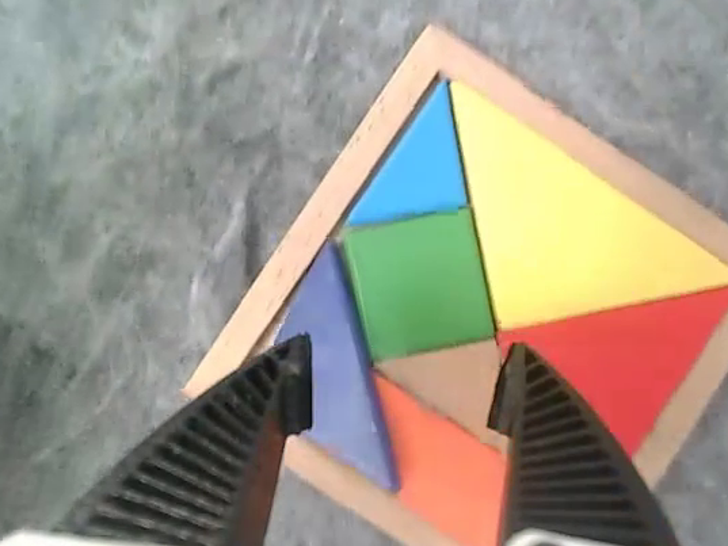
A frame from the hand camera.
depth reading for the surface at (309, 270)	17.7 centimeters
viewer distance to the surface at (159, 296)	18.0 centimeters
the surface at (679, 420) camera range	17.2 centimeters
